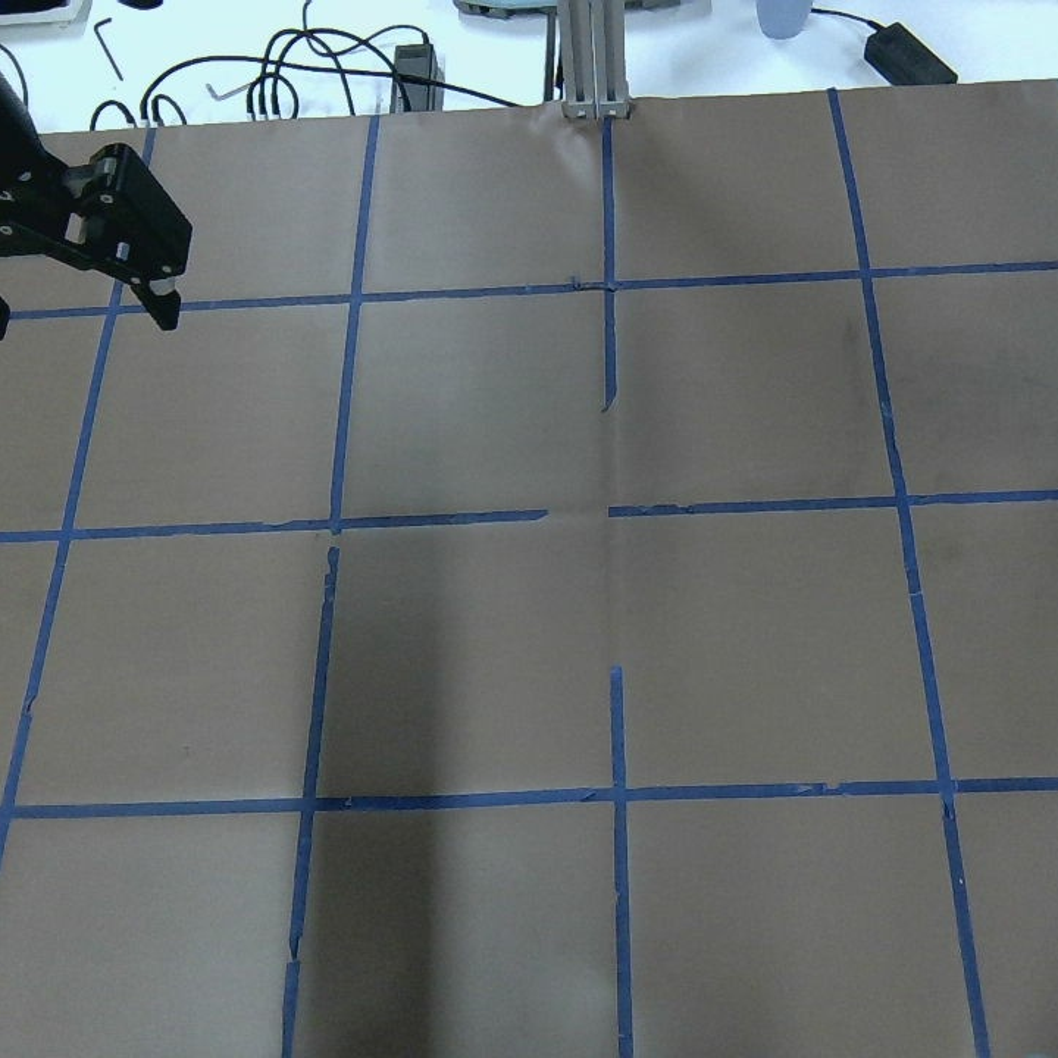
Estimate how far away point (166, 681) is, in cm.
83.8
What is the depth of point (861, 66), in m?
1.178
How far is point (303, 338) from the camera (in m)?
0.981
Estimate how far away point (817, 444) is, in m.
0.902
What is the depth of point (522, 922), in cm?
75.0
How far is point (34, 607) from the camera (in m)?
0.875
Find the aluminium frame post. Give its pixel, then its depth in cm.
(594, 65), 100.3 cm
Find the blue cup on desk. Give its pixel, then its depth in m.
(782, 19), 1.188 m
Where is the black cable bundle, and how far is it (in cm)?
(293, 50), 123.1 cm
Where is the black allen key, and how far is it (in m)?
(96, 30), 1.289 m
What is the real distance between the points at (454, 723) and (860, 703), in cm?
31.9
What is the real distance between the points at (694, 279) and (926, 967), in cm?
62.0
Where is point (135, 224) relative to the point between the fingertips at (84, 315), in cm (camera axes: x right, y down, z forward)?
6.2, -2.4, -7.9
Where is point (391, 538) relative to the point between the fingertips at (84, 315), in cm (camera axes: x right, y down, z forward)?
9.2, 12.0, 35.0
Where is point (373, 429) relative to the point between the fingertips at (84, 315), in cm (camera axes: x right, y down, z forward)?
6.6, 2.1, 40.0
